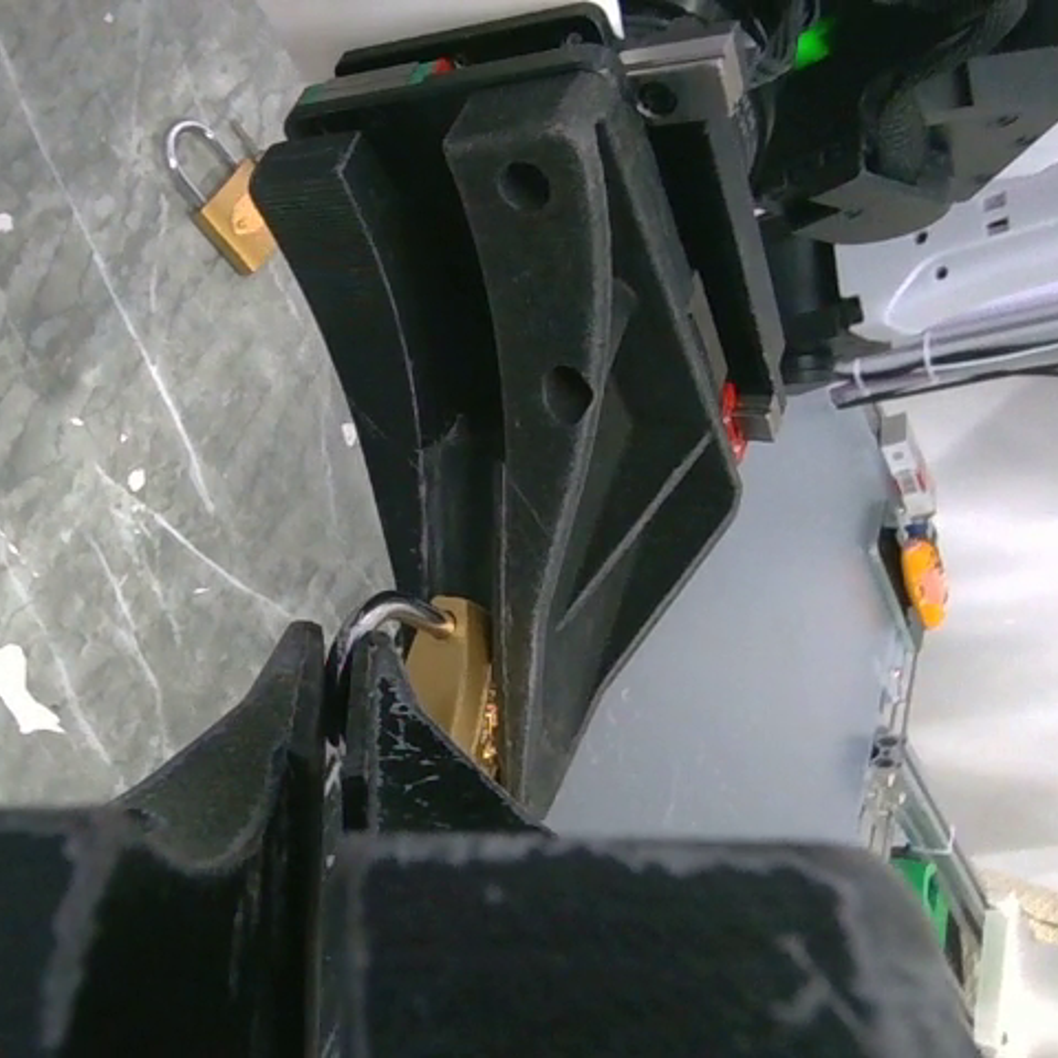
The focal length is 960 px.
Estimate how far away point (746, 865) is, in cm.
3.3
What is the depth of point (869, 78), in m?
0.217
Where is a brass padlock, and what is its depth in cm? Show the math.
Pixel: (225, 219)
Edges: (189, 122), (261, 266)
Apparent size = √((261 − 189)² + (266 − 122)²) = 161 px
Real size ≈ 6.2 cm
Distance = focal length × real size / apparent size = 960 × 6.2 / 161 = 37.0 cm
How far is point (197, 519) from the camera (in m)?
0.353
